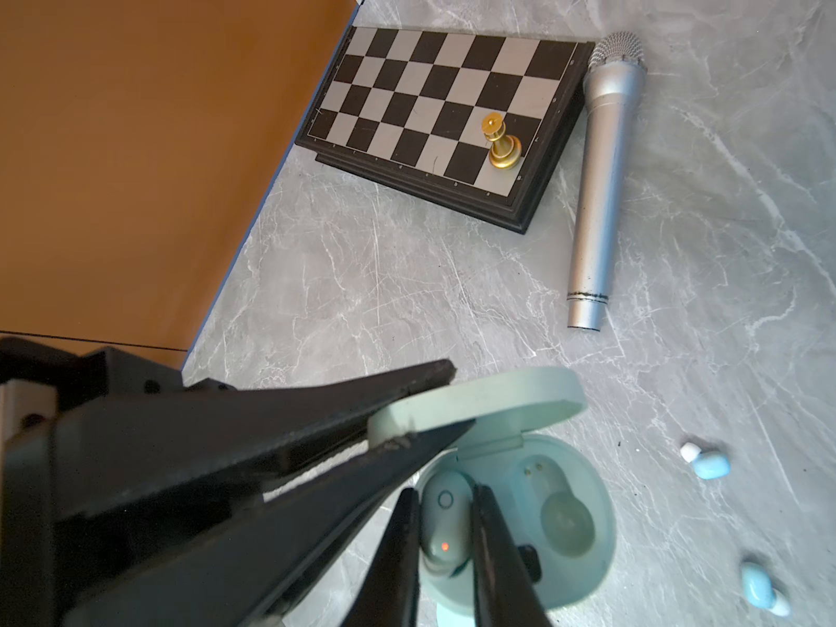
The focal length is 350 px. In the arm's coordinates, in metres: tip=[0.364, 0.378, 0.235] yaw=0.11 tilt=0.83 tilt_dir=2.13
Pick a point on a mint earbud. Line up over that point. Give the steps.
Mint earbud: at (445, 529)
Where the gripper would land: (444, 502)
Offset right in the picture ~ 0.001 m
Offset up in the picture ~ -0.006 m
Picture right, in the arm's axes = (cos(yaw), sin(yaw)) = (cos(0.11), sin(0.11)) = (0.994, 0.110)
Picture up, in the arm's axes = (-sin(yaw), cos(yaw)) = (-0.110, 0.994)
Move = offset right * picture right + offset up * picture up = 0.001 * (0.994, 0.110) + (-0.006) * (-0.110, 0.994) = (0.002, -0.006) m
New position = tip + move = (0.364, 0.378) + (0.002, -0.006) = (0.366, 0.372) m
Distance to move = sqrt(0.002**2 + (-0.006)**2) = 0.006 m
Lined up already (within 0.02 m)? 0.006 < 0.02, so yes
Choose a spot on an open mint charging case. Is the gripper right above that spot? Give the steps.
Open mint charging case: at (581, 575)
Where the gripper would land: (444, 502)
Offset right in the picture ~ 0.032 m
Offset up in the picture ~ -0.017 m
Picture right, in the arm's axes = (cos(yaw), sin(yaw)) = (cos(0.11), sin(0.11)) = (0.994, 0.110)
Picture up, in the arm's axes = (-sin(yaw), cos(yaw)) = (-0.110, 0.994)
Move = offset right * picture right + offset up * picture up = 0.032 * (0.994, 0.110) + (-0.017) * (-0.110, 0.994) = (0.034, -0.013) m
New position = tip + move = (0.364, 0.378) + (0.034, -0.013) = (0.398, 0.365) m
Distance to move = sqrt(0.034**2 + (-0.013)**2) = 0.036 m
Lined up (within 0.02 m)? 0.036 >= 0.02, so no
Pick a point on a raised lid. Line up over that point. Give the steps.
Raised lid: at (478, 401)
Where the gripper would land: (444, 502)
Offset right in the picture ~ 0.017 m
Offset up in the picture ~ 0.024 m
Picture right, in the arm's axes = (cos(yaw), sin(yaw)) = (cos(0.11), sin(0.11)) = (0.994, 0.110)
Picture up, in the arm's axes = (-sin(yaw), cos(yaw)) = (-0.110, 0.994)
Move = offset right * picture right + offset up * picture up = 0.017 * (0.994, 0.110) + 0.024 * (-0.110, 0.994) = (0.014, 0.026) m
New position = tip + move = (0.364, 0.378) + (0.014, 0.026) = (0.378, 0.404) m
Distance to move = sqrt(0.014**2 + 0.026**2) = 0.030 m
Lined up already (within 0.02 m)? 0.030 >= 0.02, so no
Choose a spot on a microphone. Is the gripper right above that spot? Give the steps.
Microphone: at (602, 179)
Where the gripper would land: (444, 502)
Offset right in the picture ~ 0.055 m
Offset up in the picture ~ 0.185 m
Picture right, in the arm's axes = (cos(yaw), sin(yaw)) = (cos(0.11), sin(0.11)) = (0.994, 0.110)
Picture up, in the arm's axes = (-sin(yaw), cos(yaw)) = (-0.110, 0.994)
Move = offset right * picture right + offset up * picture up = 0.055 * (0.994, 0.110) + 0.185 * (-0.110, 0.994) = (0.034, 0.190) m
New position = tip + move = (0.364, 0.378) + (0.034, 0.190) = (0.398, 0.568) m
Distance to move = sqrt(0.034**2 + 0.190**2) = 0.193 m
Lined up (within 0.02 m)? 0.193 >= 0.02, so no
